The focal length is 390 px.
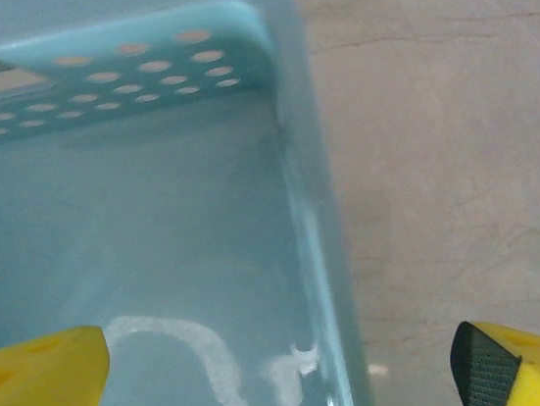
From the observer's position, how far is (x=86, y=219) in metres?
0.168

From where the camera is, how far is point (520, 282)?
163 millimetres

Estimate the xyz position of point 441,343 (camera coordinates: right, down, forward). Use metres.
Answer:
(0.076, 0.062, 0.168)

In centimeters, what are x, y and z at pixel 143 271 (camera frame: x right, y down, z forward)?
(-5.6, 3.0, 17.0)

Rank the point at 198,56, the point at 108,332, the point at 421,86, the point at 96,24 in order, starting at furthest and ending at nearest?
the point at 108,332 > the point at 421,86 > the point at 198,56 > the point at 96,24

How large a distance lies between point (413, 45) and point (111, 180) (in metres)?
0.136

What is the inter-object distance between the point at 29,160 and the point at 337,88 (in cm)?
13.4

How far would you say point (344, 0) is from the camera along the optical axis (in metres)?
0.150

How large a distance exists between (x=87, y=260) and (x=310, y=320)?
10.2 centimetres

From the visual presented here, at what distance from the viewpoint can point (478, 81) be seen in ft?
0.497

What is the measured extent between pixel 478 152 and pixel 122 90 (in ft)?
0.450

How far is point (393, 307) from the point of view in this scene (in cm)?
16.7

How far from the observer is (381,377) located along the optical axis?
6.77 inches

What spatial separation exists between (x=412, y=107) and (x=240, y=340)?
12.4 cm

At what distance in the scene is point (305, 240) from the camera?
0.536ft

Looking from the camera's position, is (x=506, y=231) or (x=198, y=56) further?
(x=506, y=231)

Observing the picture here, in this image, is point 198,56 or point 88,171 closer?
point 198,56

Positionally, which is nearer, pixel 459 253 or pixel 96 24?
pixel 96 24

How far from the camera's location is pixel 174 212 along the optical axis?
166mm

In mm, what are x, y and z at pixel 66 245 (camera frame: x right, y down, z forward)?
(-90, 19, 170)

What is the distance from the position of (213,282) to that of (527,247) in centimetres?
13.5

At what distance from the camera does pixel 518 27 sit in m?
0.148

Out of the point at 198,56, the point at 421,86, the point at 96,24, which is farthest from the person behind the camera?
the point at 421,86
